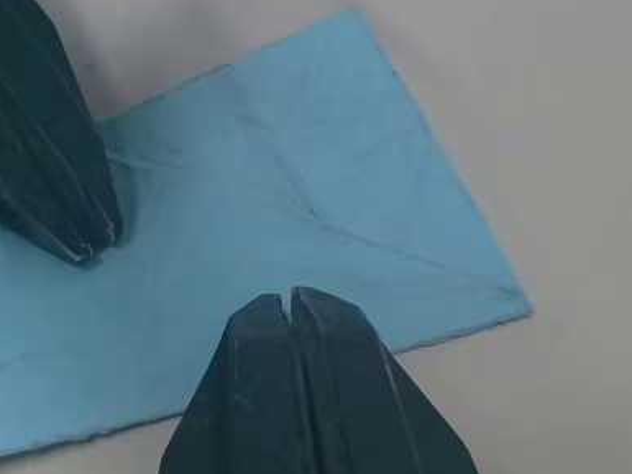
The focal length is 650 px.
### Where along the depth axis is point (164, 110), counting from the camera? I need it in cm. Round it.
12

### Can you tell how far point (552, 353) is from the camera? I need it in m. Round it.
0.10

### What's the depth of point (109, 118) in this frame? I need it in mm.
125

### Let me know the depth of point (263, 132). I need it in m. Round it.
0.12

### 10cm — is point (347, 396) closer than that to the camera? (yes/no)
yes

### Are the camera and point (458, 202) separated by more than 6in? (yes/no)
no

